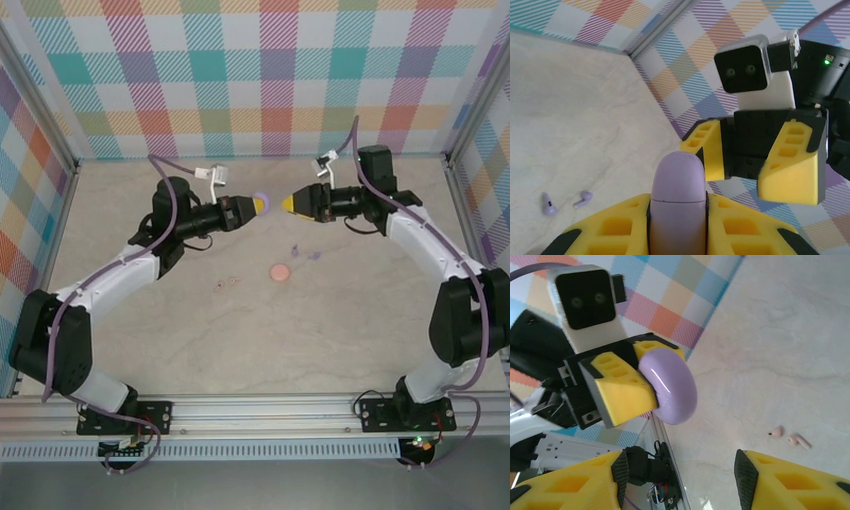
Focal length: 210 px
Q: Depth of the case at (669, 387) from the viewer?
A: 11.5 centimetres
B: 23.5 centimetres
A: A
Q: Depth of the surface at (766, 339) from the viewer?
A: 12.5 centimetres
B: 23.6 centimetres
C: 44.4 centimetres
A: C
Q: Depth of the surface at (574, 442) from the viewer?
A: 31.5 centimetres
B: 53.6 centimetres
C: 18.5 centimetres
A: B
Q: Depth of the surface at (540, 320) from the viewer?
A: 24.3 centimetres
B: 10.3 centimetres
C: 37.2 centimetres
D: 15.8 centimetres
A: A
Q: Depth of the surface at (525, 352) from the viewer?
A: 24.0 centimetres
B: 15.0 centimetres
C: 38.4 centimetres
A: A
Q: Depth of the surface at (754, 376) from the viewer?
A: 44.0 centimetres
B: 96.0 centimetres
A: A
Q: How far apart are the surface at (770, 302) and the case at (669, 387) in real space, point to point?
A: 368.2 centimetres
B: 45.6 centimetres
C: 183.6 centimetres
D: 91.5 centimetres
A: B
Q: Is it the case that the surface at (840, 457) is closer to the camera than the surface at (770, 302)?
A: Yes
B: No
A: A
